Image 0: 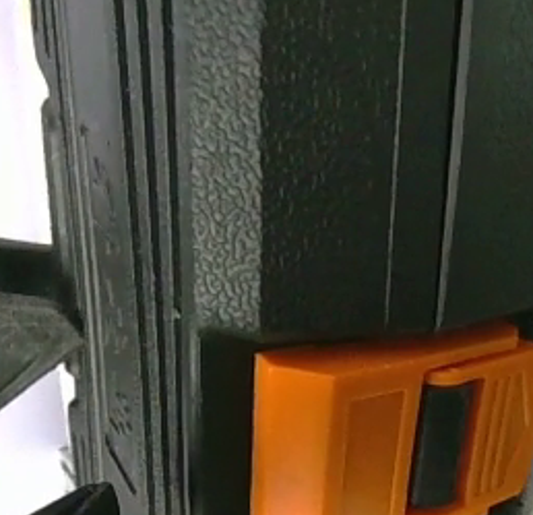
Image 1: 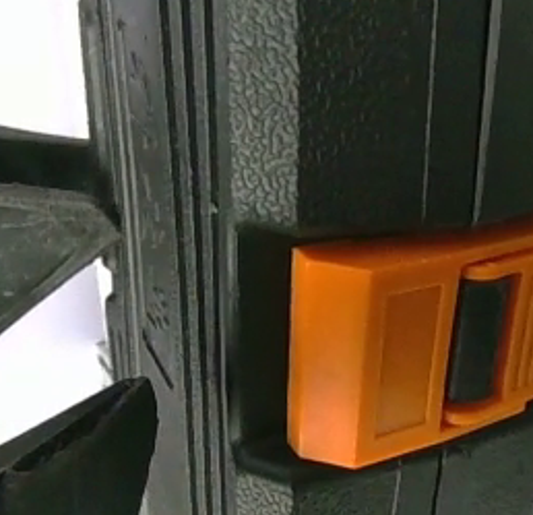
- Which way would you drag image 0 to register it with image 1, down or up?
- up
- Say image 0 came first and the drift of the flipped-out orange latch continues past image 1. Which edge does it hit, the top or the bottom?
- the top
